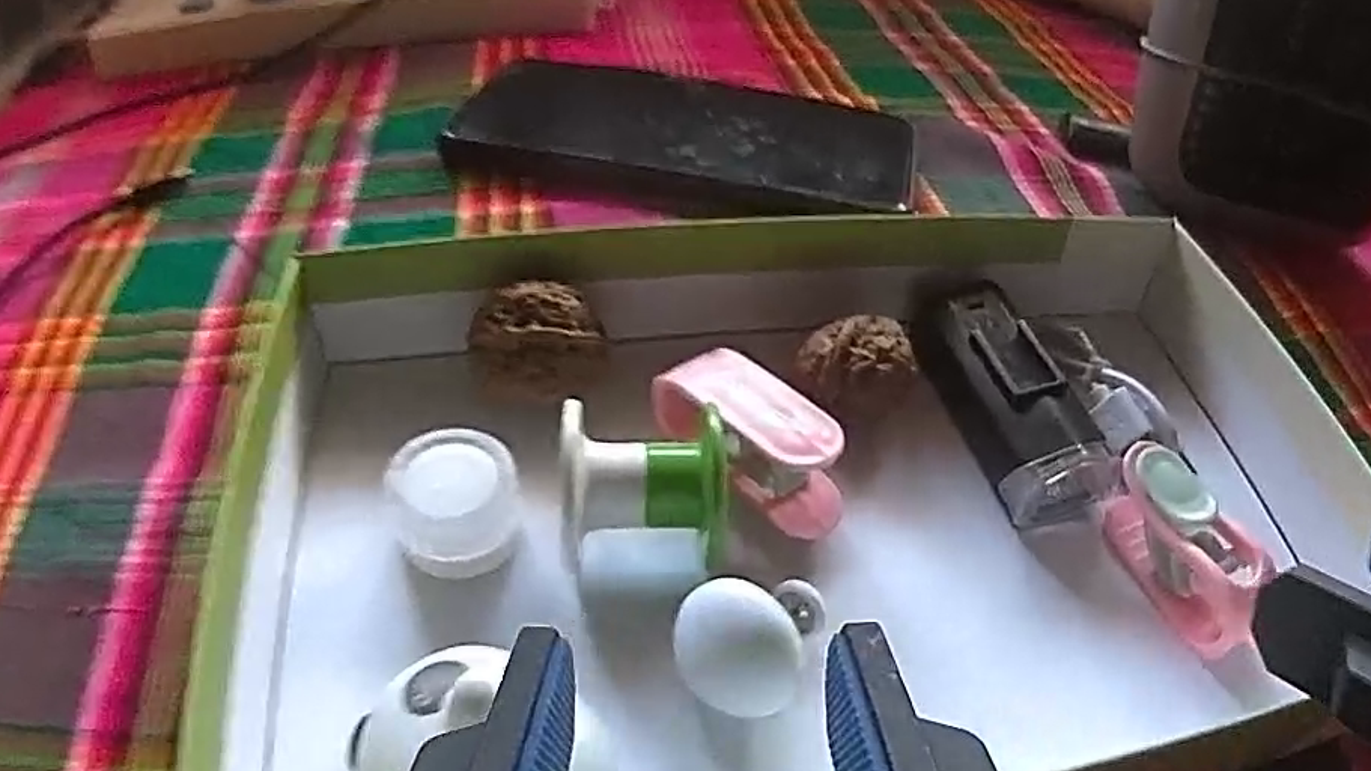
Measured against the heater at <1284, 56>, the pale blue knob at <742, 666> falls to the left in the image.
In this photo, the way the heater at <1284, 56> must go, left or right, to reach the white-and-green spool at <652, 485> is left.
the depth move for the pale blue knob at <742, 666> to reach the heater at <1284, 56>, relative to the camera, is farther
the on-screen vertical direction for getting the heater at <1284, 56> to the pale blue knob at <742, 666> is down
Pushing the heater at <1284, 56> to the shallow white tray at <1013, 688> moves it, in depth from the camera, closer
